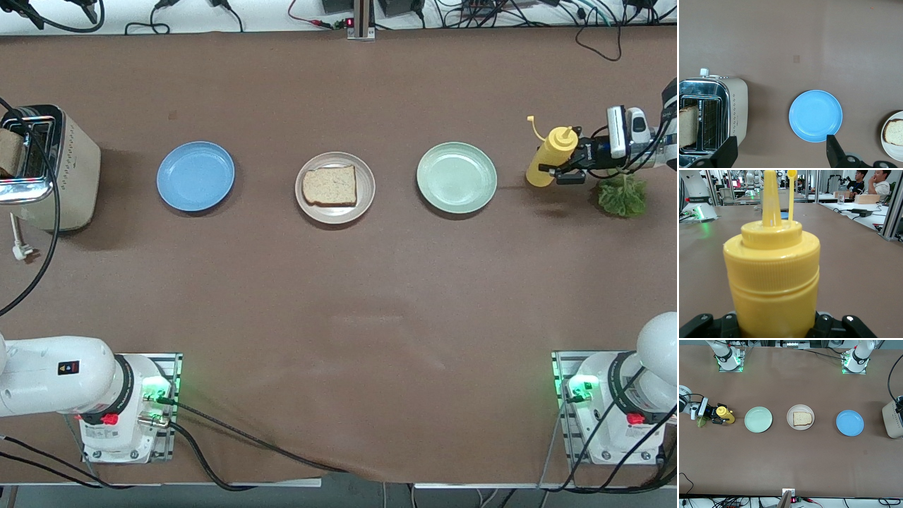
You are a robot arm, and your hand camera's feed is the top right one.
**Question:** Estimate the straight-line distance from the gripper tips to the toast slice at x=682, y=127.
1. 14 in
2. 9 in
**Answer:** 1.

